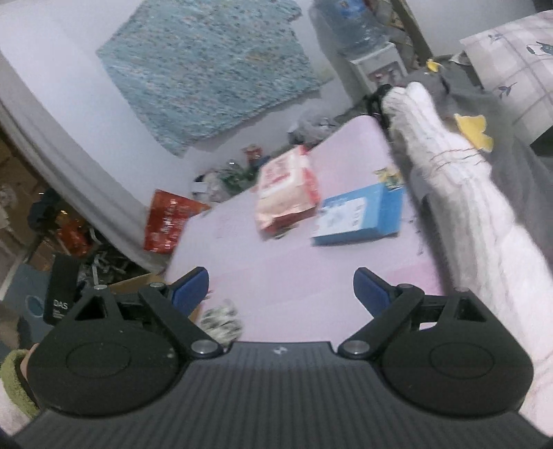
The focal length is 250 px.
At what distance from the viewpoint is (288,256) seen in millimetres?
398

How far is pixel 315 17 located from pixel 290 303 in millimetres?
1530

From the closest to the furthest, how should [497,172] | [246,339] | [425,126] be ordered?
[497,172] < [425,126] < [246,339]

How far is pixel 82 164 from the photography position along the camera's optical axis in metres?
1.24

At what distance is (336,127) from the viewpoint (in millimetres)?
1507

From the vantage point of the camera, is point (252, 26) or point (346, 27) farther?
point (252, 26)

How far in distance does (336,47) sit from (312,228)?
139.2 centimetres

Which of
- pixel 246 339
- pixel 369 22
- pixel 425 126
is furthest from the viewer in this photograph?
pixel 369 22

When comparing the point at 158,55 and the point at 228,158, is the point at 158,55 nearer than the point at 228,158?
Yes

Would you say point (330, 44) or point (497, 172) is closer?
point (497, 172)

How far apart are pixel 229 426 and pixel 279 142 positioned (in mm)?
1853

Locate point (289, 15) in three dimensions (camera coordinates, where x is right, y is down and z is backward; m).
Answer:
(0.064, -1.134, -1.197)

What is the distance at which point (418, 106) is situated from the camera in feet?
0.96

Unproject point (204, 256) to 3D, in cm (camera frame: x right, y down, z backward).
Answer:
(-16.9, 10.4, -57.0)

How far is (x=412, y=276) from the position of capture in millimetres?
246

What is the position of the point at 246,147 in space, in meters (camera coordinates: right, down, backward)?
(-0.231, -0.456, -1.852)

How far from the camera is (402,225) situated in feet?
0.97

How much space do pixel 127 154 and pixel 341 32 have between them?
1517mm

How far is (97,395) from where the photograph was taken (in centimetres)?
3.1

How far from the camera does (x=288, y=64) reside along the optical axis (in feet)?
4.63

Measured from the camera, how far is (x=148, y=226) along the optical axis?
149.1 centimetres

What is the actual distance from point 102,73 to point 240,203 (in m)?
1.80

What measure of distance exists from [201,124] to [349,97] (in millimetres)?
1020
